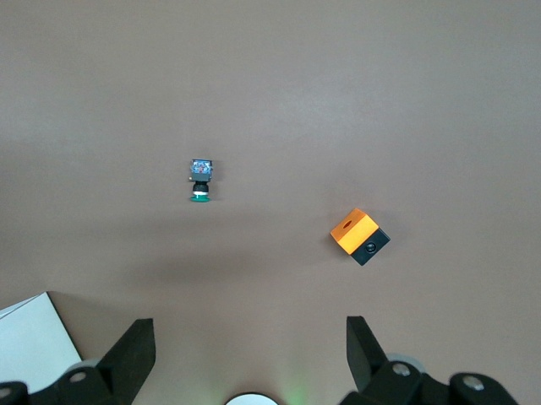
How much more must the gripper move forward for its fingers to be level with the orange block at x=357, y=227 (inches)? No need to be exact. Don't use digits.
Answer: sixteen inches
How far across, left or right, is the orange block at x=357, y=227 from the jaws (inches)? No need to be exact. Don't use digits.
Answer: right six inches
